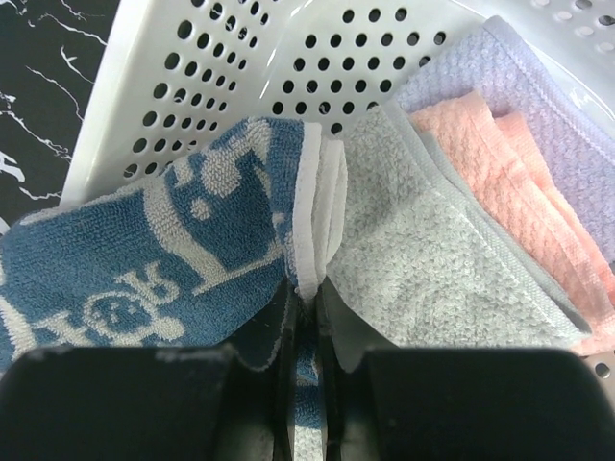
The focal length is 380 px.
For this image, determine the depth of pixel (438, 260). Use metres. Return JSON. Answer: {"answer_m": 0.152}
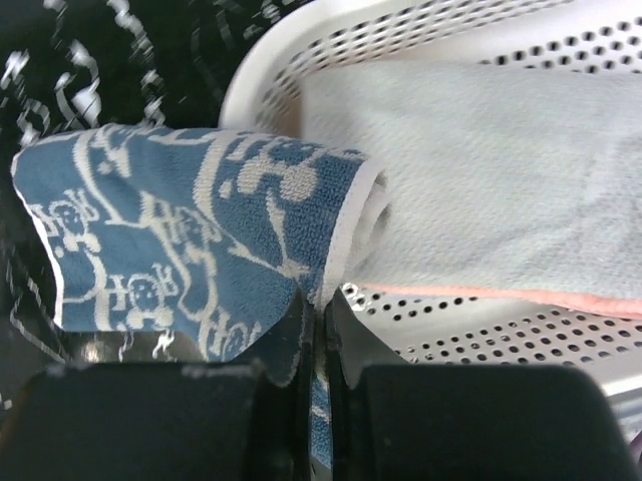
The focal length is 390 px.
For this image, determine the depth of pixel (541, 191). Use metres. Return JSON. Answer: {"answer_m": 0.235}
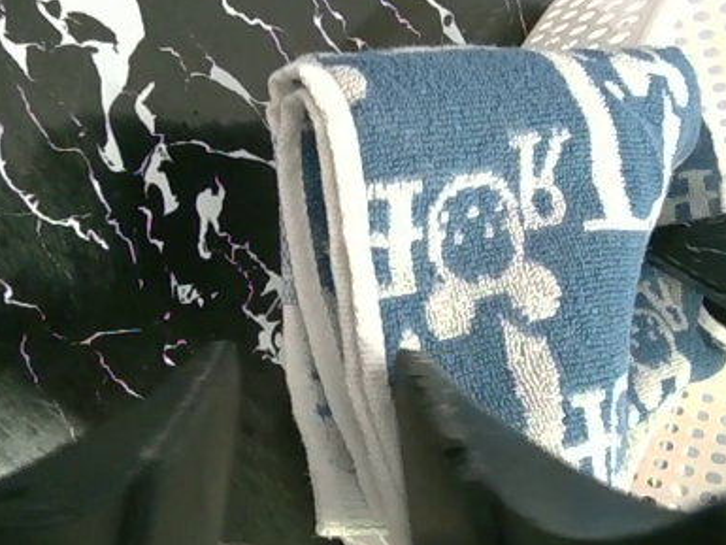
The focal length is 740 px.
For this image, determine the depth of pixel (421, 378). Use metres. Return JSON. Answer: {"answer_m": 0.123}
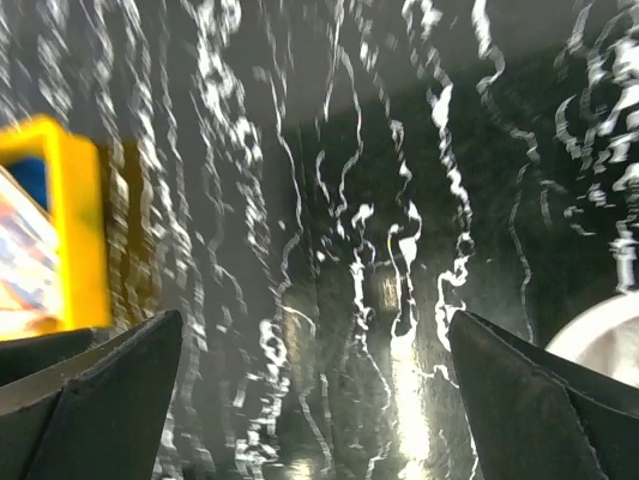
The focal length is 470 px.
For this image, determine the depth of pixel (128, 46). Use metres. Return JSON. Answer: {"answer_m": 0.534}
